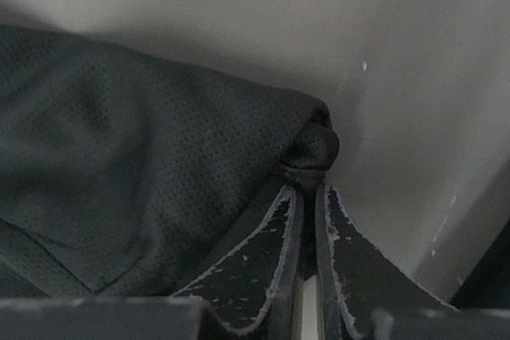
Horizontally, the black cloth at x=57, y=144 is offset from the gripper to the left.
